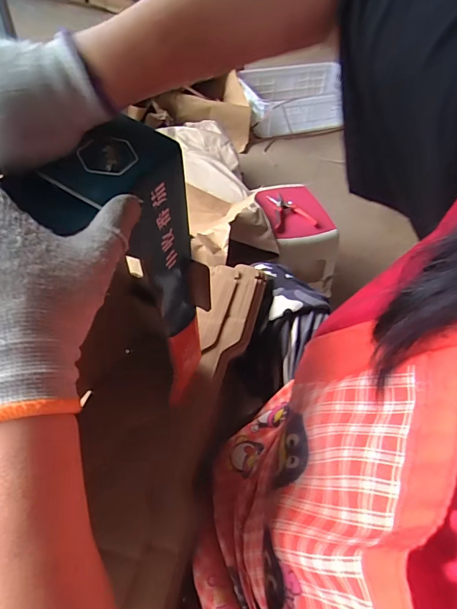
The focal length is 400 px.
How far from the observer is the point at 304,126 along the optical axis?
2.105 meters

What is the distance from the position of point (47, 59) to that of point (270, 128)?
2.025 metres

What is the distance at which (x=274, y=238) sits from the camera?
107.5cm

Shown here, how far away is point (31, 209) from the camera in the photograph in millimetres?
253

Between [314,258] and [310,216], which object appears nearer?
[310,216]

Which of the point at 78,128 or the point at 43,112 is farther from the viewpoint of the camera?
the point at 78,128

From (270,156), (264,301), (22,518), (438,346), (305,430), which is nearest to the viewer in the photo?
(22,518)

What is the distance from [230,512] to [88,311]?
1.047 ft

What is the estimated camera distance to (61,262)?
19.3 cm

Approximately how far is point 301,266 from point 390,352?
113.6cm

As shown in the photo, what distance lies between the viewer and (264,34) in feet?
0.862

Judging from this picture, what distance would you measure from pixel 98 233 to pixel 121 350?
0.309 metres

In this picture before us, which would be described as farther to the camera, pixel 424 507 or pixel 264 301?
pixel 264 301

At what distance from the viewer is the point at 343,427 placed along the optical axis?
0.716 ft

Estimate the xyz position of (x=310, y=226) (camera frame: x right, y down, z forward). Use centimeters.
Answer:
(23.1, -22.1, 112.5)

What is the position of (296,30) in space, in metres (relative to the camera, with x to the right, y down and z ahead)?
(0.046, -0.185, 0.270)

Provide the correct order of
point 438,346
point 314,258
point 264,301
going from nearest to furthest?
point 438,346 → point 264,301 → point 314,258

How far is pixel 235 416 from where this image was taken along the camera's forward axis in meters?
0.613

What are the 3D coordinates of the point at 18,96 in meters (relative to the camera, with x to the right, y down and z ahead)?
(-0.110, -0.109, 0.209)

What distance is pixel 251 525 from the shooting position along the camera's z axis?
0.386 metres

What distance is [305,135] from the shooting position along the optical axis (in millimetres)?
2102

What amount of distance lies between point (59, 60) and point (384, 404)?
256mm

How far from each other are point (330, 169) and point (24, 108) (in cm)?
170.7
